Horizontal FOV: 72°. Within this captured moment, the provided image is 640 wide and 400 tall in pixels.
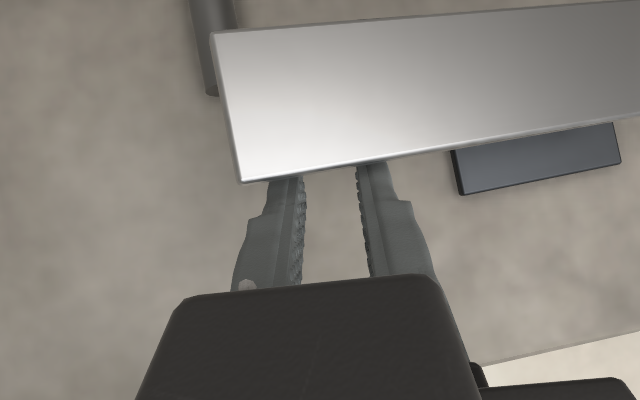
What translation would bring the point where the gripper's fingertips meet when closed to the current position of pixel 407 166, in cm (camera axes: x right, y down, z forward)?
(4.8, -1.3, 9.4)

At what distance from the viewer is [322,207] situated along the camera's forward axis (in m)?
0.26

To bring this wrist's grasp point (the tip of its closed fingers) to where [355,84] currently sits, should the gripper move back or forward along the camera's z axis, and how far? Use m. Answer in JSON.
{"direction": "back", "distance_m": 0.020}

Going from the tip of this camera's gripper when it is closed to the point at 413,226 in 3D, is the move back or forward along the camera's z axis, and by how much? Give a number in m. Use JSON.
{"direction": "back", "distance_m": 0.052}

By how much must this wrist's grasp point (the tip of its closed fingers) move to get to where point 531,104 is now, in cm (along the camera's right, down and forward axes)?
(7.6, -2.9, -0.2)

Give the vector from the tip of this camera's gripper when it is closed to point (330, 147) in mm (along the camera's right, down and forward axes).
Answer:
(0, -10, -24)

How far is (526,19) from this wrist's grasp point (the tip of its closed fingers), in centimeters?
9.8

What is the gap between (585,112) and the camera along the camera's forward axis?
17.3cm

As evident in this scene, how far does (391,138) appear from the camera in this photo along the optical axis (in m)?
0.15

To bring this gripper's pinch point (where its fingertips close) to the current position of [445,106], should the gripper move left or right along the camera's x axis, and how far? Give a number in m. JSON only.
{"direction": "right", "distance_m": 0.041}

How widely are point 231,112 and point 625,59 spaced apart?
0.16 m

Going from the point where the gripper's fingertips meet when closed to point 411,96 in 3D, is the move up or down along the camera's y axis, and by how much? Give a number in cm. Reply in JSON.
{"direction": "up", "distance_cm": 2.9}

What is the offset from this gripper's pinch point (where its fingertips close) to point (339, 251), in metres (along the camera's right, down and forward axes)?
(0.008, 0.038, 0.090)

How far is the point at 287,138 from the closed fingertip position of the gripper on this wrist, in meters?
0.03

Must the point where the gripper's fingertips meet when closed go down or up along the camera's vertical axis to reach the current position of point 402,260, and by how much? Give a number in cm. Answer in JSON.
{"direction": "down", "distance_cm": 2.2}

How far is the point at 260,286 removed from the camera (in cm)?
10.2

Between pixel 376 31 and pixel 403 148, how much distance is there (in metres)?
0.04

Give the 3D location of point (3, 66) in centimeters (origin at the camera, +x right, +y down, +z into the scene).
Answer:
(-18.2, -7.7, 25.2)

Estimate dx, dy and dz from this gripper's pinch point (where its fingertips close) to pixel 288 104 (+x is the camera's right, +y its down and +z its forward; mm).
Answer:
(-14, -23, -26)
